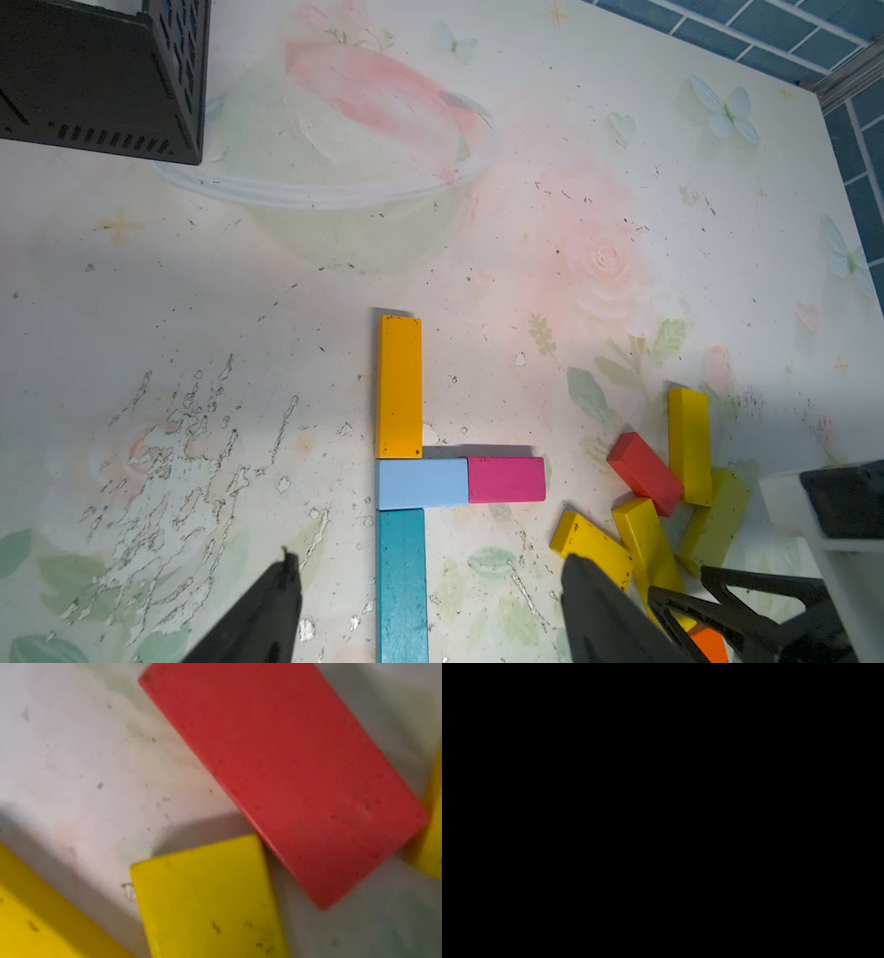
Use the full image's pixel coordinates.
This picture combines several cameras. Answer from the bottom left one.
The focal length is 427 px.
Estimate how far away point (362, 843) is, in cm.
8.8
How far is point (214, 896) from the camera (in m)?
0.093
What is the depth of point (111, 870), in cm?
10.8
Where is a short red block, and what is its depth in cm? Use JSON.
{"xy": [281, 738], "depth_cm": 8.7}
